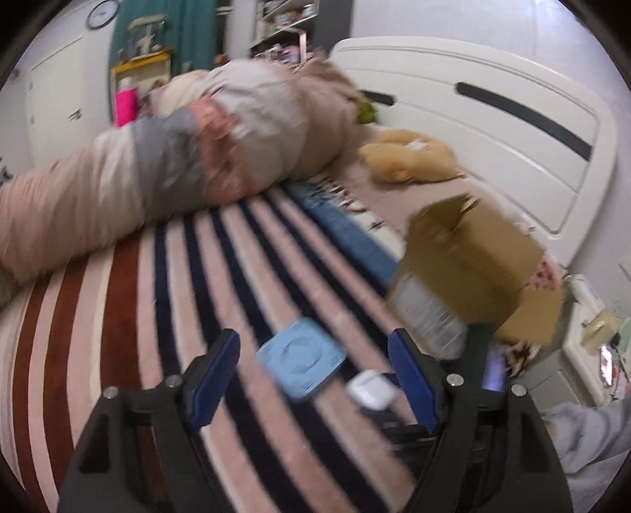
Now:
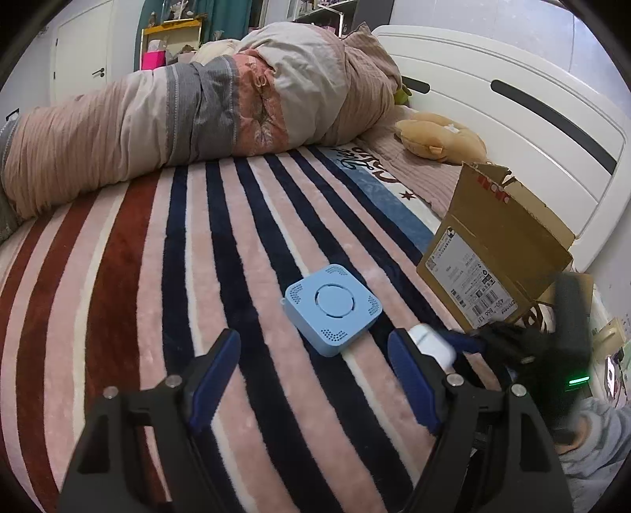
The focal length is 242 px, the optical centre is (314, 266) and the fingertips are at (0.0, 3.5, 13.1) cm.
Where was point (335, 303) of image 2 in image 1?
[304, 355]
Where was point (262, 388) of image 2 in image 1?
[249, 430]
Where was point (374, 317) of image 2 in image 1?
[339, 363]
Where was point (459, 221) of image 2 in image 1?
[416, 264]
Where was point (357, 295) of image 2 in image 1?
[324, 345]
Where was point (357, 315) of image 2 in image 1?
[324, 364]
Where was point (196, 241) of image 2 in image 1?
[182, 305]
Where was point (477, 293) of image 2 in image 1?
[437, 329]
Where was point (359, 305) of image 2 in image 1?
[325, 354]
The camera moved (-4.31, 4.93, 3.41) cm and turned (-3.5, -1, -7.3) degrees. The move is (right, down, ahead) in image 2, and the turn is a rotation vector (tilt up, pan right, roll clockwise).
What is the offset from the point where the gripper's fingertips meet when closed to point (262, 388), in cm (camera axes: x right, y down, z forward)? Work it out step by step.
In image 1: (249, 430)
Lens distortion: too large to triangulate
Depth by eye ≈ 19.2 cm
Right of the camera ≈ -4.6 cm
Down from the camera ≈ 10.8 cm
Offset = (right, down, depth) − fingertips = (-4.6, 10.8, 19.2) − (0.0, 3.5, 13.1) = (-4.6, 7.3, 6.1) cm
Between the fingers? no
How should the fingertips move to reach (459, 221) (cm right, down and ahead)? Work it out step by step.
In image 1: (416, 264)
Lens distortion: too large to triangulate
Depth by eye ≈ 23.9 cm
Right of the camera ≈ 16.7 cm
Down from the camera ≈ -5.2 cm
Offset = (right, down, depth) − fingertips = (16.7, -5.2, 23.9) − (0.0, 3.5, 13.1) = (16.7, -8.7, 10.8) cm
Between the fingers? no
